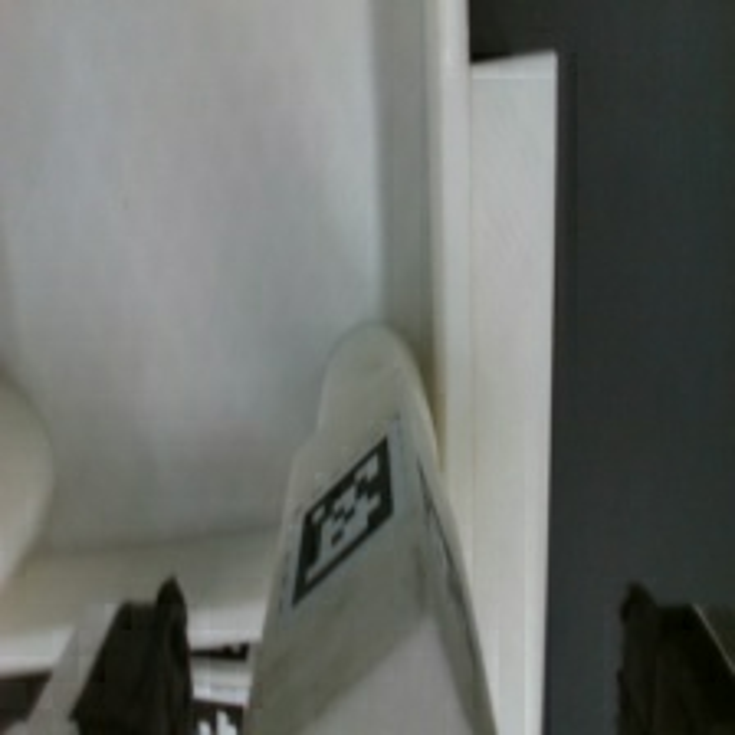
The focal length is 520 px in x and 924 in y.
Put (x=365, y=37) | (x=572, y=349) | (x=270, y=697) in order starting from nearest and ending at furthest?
(x=270, y=697) → (x=365, y=37) → (x=572, y=349)

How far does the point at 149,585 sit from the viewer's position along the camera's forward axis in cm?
15.1

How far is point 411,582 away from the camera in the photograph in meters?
0.075

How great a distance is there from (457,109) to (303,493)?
6.2 centimetres

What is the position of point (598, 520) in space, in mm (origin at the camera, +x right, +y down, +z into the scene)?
(77, 30, 177)

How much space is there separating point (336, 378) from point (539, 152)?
0.213ft

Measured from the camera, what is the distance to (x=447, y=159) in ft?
0.410

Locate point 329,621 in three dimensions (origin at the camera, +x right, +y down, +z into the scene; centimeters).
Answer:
(-0.7, 2.3, 8.2)

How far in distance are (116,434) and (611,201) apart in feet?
0.516

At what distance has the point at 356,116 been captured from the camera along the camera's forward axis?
5.87 inches

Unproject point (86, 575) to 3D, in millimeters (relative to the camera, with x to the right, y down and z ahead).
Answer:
(-89, 37, 162)

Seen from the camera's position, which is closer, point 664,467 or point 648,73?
point 648,73

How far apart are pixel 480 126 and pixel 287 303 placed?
66 millimetres

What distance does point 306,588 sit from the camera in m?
0.092

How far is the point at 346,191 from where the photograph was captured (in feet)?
0.501

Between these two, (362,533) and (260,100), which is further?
(260,100)

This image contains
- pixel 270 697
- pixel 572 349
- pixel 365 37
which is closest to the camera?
pixel 270 697

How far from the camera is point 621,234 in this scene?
160 millimetres

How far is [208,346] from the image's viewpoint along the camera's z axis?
158 mm

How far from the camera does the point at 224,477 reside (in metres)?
0.166

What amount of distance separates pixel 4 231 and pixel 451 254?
12.7cm

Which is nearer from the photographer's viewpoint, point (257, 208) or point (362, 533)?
point (362, 533)
